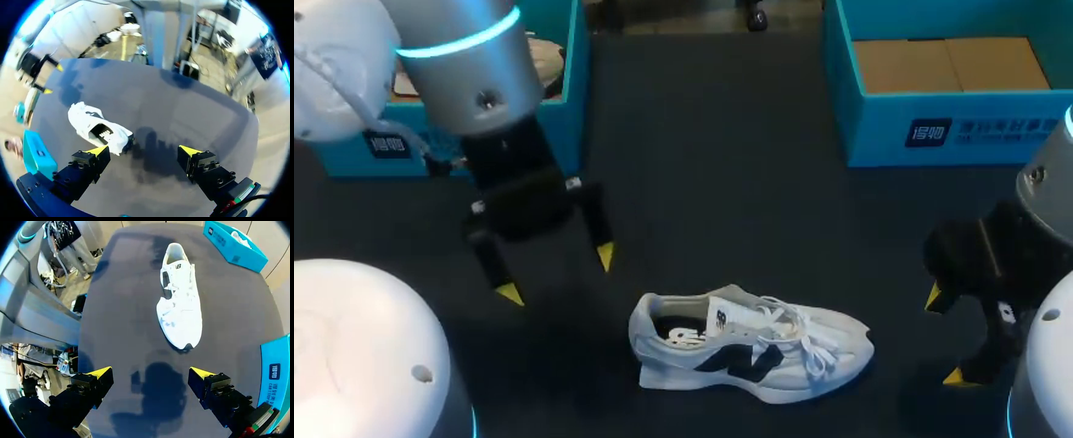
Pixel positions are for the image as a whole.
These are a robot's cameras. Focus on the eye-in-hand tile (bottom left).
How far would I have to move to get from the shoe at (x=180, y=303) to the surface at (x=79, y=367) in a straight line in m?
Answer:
0.349
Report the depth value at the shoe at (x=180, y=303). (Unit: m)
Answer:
0.213
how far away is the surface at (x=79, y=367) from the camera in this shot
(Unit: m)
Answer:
0.284
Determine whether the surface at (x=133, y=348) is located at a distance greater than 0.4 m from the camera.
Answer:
no
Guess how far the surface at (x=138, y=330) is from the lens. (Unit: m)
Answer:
0.288
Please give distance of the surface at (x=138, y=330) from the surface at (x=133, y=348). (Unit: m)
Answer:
0.049
